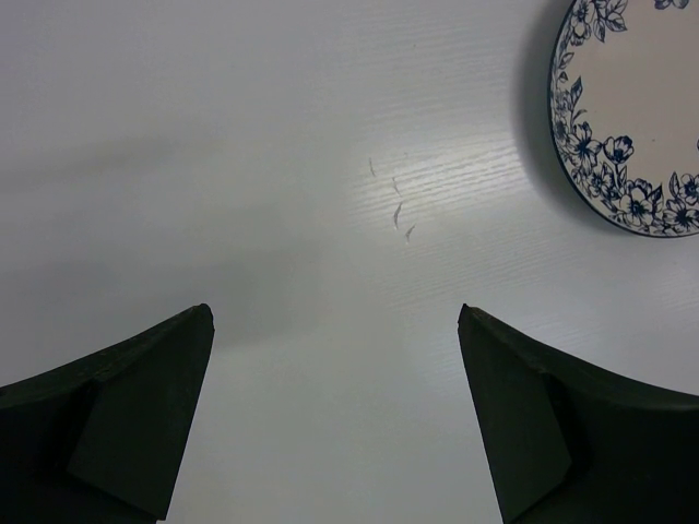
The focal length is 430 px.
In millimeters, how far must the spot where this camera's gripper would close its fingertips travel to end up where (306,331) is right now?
177

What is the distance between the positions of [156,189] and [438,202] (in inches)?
7.83

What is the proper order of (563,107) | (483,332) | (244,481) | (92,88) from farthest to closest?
(244,481), (563,107), (92,88), (483,332)

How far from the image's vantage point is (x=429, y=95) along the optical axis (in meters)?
0.303

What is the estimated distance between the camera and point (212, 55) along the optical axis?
0.918 feet

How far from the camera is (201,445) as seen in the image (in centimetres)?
32.4

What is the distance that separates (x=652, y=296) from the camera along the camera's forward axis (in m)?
0.356

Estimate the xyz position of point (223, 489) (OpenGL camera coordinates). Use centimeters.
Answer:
(-10.2, -17.8, -33.3)

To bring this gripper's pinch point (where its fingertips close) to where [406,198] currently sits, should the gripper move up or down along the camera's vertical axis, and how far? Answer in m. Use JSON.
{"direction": "up", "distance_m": 0.066}

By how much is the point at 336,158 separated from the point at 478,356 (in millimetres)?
208

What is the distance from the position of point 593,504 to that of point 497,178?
10.95 inches

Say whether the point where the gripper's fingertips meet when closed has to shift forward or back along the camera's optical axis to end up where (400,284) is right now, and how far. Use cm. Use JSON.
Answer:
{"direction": "forward", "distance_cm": 17.5}

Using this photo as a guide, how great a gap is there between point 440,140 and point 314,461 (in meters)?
0.266

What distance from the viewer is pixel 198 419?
32.0 cm

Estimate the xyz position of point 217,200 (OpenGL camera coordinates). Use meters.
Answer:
(-0.094, 0.043, -0.296)

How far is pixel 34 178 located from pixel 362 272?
22.8 cm

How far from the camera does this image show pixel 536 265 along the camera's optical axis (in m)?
0.337

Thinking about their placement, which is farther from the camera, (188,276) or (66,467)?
(188,276)

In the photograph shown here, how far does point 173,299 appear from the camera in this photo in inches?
11.92

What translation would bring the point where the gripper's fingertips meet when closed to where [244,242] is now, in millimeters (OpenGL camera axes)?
(-71, 32, -154)

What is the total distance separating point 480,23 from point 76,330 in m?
0.356

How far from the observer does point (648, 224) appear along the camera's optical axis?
0.327 metres

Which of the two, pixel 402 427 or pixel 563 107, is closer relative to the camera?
pixel 563 107

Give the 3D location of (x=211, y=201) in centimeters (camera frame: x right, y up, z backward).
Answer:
(-9.8, 4.2, -29.5)

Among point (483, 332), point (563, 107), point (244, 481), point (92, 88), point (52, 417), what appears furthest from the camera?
point (244, 481)

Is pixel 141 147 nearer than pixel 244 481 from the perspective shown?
Yes

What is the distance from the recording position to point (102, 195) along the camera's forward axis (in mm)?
285
